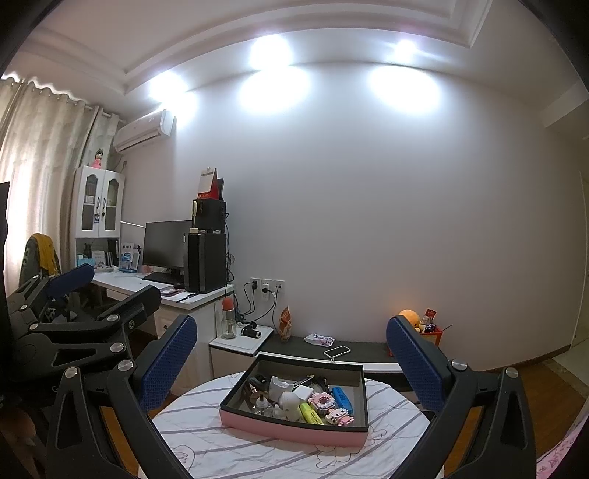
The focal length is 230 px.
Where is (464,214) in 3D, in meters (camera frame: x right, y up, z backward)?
(1.212, 0.263, -1.220)

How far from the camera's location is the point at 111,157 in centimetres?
186.9

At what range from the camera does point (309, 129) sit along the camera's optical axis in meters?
1.442

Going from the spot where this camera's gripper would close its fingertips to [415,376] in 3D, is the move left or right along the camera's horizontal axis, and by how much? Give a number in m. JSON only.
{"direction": "right", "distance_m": 0.056}

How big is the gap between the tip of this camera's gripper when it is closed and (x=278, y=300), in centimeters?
144.6

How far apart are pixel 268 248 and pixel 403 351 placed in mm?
1464

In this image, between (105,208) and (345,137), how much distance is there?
2.296 metres

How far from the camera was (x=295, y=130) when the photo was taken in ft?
4.806

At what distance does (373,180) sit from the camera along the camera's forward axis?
1.365m

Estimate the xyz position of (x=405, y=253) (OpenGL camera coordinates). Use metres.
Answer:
(0.744, -0.005, -1.340)

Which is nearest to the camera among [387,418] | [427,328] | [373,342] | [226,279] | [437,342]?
[387,418]

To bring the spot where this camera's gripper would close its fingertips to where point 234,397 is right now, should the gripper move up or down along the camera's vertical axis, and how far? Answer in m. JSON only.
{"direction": "down", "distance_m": 0.269}

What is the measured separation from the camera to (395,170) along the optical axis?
132.5 centimetres

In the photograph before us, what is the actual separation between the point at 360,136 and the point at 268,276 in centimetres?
116.4

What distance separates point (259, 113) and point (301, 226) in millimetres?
965

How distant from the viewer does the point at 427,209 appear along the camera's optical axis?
50.75 inches

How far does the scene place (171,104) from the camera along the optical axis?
1748 mm

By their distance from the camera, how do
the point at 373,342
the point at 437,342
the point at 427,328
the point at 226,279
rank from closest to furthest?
the point at 437,342 → the point at 427,328 → the point at 373,342 → the point at 226,279

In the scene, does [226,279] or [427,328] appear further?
[226,279]

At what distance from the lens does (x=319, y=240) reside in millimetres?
1464

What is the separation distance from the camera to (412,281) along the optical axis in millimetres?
1335

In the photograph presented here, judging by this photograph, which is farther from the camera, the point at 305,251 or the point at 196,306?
the point at 305,251

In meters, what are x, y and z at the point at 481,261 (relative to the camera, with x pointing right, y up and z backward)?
(1.371, -0.063, -1.197)

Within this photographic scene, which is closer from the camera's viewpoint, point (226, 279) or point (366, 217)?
point (366, 217)

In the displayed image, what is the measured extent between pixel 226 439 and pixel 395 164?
160.7cm

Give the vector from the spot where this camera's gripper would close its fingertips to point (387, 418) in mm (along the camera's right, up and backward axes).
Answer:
(206, -317, -229)

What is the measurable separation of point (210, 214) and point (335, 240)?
2.653ft
